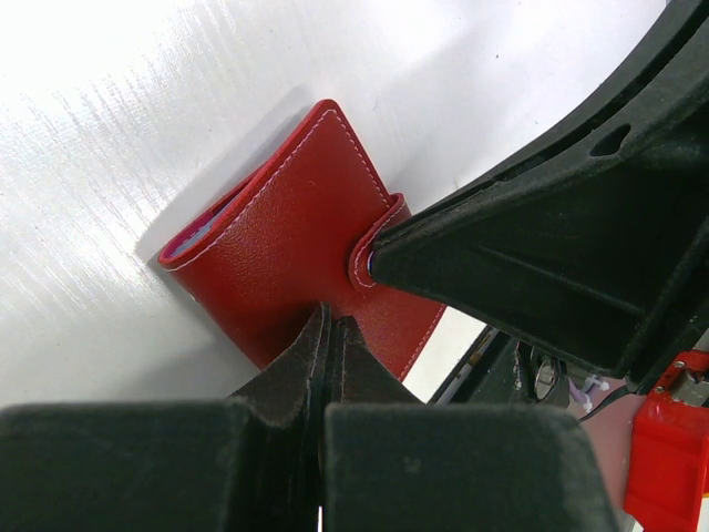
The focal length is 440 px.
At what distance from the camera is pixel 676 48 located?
101 mm

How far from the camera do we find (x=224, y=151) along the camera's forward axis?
0.424 feet

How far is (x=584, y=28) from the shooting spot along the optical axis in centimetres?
29.3

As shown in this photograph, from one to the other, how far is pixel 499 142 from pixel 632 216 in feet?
0.462

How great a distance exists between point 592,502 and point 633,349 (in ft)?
0.346

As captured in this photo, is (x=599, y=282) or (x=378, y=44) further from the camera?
(x=378, y=44)

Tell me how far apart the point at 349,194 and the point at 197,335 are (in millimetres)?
66

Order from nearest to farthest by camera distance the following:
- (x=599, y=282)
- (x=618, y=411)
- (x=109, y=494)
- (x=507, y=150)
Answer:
1. (x=109, y=494)
2. (x=599, y=282)
3. (x=507, y=150)
4. (x=618, y=411)

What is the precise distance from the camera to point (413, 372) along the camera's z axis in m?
0.212

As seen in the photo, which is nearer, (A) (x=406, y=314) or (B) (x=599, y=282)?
(B) (x=599, y=282)

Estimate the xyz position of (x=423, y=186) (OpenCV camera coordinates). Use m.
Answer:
(0.030, -0.038, 0.197)

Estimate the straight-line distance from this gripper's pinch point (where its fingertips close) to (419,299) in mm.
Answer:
43

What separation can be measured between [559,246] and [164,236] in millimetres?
110

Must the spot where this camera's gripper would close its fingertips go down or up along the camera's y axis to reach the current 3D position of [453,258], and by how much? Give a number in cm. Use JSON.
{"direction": "up", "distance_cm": 2.3}

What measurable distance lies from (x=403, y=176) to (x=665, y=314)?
0.109 metres

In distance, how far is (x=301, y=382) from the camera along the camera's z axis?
8.7cm

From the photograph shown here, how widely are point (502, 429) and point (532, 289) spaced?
106 mm

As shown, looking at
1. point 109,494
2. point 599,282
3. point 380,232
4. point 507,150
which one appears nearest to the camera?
point 109,494

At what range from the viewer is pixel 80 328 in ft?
0.358

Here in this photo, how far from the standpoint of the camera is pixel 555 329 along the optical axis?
0.131 meters

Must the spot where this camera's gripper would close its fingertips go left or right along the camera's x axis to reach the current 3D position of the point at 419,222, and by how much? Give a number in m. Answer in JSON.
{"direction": "right", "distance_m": 0.026}

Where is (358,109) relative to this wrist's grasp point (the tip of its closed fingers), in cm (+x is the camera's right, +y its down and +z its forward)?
(0.7, -8.0, 1.4)

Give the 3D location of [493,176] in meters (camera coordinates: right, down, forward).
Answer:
(0.040, -0.028, 0.127)

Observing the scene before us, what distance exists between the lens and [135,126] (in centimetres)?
11.2

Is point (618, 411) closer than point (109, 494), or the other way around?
point (109, 494)

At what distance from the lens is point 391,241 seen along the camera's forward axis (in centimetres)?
14.3

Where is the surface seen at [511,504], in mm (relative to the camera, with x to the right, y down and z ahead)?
(10, 16, 29)
